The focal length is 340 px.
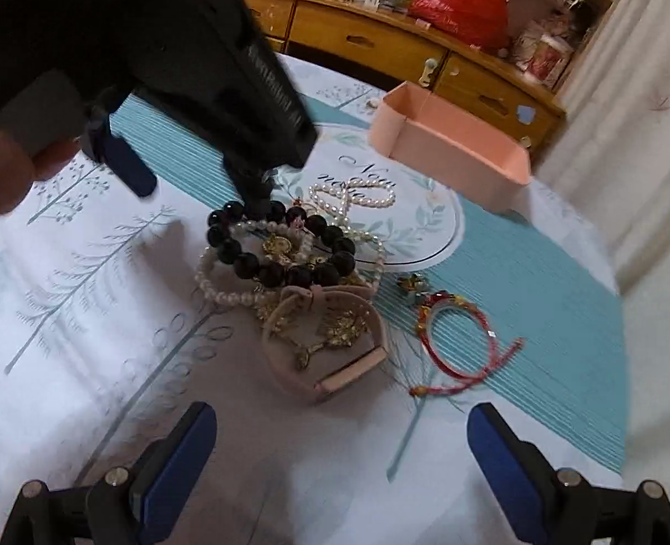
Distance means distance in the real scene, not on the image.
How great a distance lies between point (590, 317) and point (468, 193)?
6.90 inches

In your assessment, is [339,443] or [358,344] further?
[358,344]

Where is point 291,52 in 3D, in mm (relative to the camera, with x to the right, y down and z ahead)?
(-145, -732, 945)

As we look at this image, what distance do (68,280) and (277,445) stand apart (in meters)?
0.162

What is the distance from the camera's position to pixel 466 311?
22.1cm

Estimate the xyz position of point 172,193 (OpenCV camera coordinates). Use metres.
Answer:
(-0.119, -0.060, 0.226)

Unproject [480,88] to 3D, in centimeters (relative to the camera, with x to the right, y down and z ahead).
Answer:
(37.8, -50.2, 75.0)

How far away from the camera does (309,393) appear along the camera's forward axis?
6.39 inches

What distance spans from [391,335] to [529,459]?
125mm

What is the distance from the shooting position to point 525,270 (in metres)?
0.271

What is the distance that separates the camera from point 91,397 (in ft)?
0.426

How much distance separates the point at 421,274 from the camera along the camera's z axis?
23.2 centimetres

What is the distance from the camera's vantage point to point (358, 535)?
121 mm

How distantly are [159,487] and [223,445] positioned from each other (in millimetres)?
75

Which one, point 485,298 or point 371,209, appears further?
point 371,209

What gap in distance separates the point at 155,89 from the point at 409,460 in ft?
0.645

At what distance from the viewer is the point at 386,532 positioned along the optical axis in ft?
0.409

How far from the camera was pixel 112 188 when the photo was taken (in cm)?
21.7

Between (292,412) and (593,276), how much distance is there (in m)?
0.362

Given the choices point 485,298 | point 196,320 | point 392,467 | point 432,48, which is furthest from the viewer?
point 432,48

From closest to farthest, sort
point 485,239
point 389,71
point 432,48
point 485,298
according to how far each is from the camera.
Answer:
point 485,298
point 485,239
point 432,48
point 389,71

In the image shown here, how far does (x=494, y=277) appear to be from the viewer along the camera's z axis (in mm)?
253
